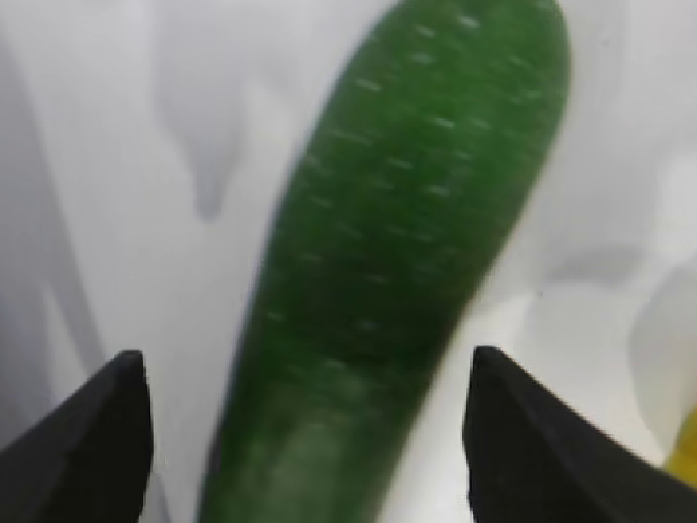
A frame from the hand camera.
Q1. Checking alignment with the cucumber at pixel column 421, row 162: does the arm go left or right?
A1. From what I can see, right.

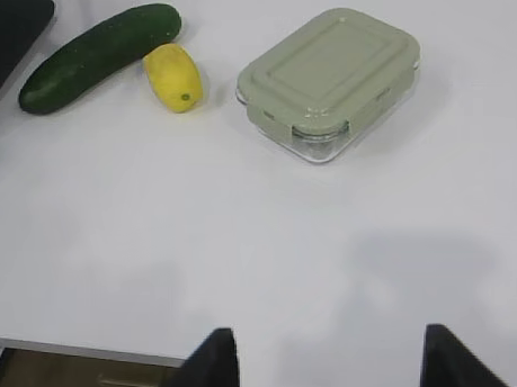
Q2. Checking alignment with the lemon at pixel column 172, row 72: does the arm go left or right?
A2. From what I can see, left.

